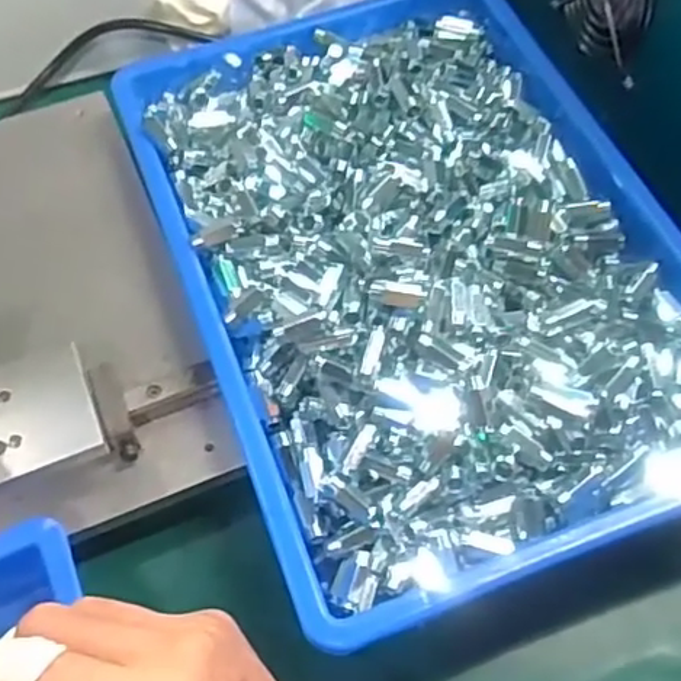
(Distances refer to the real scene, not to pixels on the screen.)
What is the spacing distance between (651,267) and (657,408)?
3.04 inches

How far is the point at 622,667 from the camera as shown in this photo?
1.173ft

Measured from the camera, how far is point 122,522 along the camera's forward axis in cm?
38.2

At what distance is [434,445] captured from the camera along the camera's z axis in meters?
0.372

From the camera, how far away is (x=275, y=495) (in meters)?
0.344

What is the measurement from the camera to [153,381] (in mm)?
414

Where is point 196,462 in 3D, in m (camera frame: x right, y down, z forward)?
(-0.070, 0.060, 0.394)

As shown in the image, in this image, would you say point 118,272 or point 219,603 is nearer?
point 219,603

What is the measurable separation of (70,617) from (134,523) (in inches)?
4.83

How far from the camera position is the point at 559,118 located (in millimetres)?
481

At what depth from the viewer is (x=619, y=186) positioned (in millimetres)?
438

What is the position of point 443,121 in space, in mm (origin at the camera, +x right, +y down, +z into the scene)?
(57, -119, 450)

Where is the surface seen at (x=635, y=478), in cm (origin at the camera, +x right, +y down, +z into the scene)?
(13.6, 6.4, 36.7)

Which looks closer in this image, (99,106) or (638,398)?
(638,398)

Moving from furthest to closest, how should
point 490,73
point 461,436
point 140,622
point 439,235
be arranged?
point 490,73, point 439,235, point 461,436, point 140,622

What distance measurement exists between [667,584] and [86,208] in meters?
0.371

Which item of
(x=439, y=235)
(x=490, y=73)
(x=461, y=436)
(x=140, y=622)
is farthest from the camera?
(x=490, y=73)

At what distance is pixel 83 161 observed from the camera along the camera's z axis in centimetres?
49.7

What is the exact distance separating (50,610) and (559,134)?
0.377 meters

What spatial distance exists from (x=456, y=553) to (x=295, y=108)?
257mm

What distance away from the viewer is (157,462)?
39.4 cm

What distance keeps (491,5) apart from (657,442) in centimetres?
29.7

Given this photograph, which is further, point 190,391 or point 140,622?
point 190,391
